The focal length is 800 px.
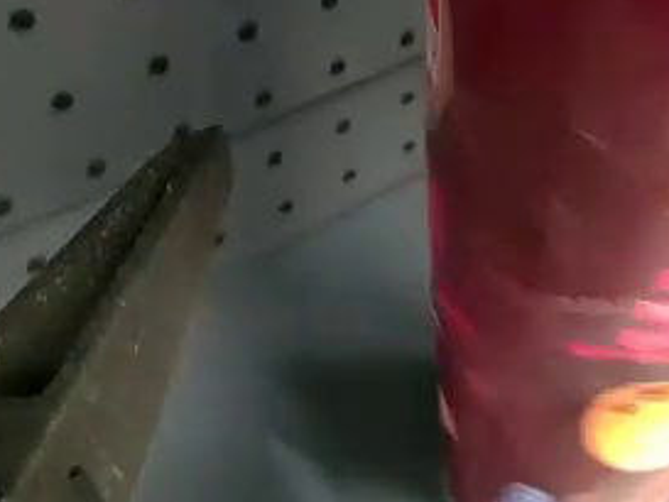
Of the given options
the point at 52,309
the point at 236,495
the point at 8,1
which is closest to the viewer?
the point at 52,309

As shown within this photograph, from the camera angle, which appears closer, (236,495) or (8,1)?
(8,1)

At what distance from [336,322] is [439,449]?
0.050 meters

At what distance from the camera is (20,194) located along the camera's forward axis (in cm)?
20.7

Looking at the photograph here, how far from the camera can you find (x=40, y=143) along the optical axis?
7.82 inches

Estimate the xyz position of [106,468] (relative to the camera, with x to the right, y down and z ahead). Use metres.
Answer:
(-0.024, 0.023, 0.092)

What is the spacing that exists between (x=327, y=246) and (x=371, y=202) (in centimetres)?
2.4

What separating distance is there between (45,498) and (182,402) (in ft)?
0.519

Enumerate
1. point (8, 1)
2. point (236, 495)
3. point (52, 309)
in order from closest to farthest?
1. point (52, 309)
2. point (8, 1)
3. point (236, 495)

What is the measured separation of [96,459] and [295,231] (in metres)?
0.179

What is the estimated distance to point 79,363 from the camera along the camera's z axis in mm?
86

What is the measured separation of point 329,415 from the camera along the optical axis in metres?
0.233

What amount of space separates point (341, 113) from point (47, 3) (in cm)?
9.3

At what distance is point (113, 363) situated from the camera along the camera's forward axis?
9.2 centimetres

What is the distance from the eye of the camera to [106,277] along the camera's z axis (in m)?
0.098

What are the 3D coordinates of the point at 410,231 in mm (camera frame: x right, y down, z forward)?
(25, -7, 267)

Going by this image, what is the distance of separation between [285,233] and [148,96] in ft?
0.239

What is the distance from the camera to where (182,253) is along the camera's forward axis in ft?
0.363

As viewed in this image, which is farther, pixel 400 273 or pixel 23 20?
pixel 400 273

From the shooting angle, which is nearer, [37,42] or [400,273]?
[37,42]

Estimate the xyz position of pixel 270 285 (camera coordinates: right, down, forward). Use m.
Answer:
(-0.019, 0.010, 0.256)

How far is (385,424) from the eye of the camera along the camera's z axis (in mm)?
231

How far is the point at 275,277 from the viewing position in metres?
0.258
